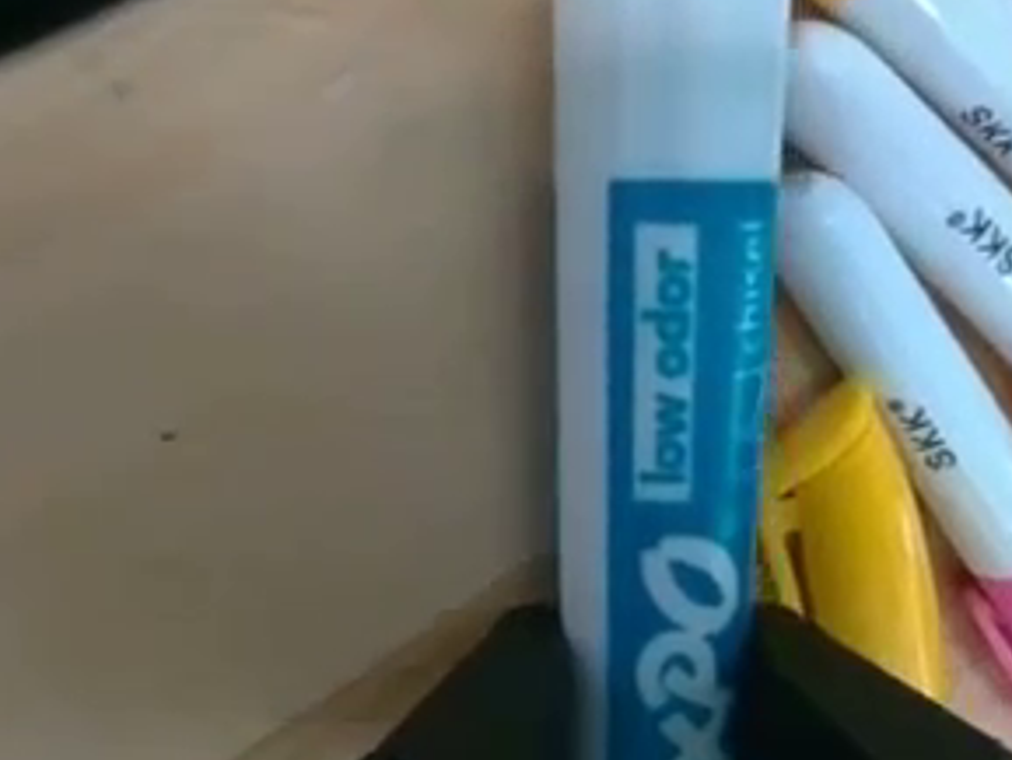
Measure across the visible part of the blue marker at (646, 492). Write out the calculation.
True size ≈ 1.6 cm
Opposite edges: (562, 492), (758, 492)
Size in the image = 758 - 562 = 196 px
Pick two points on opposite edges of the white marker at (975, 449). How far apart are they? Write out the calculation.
True size ≈ 1.0 cm
Opposite edges: (919, 482), (1010, 430)
Size in the image = √((1010 - 919)² + (482 - 430)²) = 105 px
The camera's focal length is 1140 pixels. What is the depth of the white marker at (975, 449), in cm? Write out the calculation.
Distance from the camera = focal length · true size / size in the image = 1140 · 1.0 / 105 = 10.9 cm
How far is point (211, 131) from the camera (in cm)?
7.8
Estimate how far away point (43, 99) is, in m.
0.074
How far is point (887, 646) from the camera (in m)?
0.110
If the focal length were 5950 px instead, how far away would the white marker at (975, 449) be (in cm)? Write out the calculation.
Distance from the camera = focal length · true size / size in the image = 5950 · 1.0 / 105 = 56.7 cm
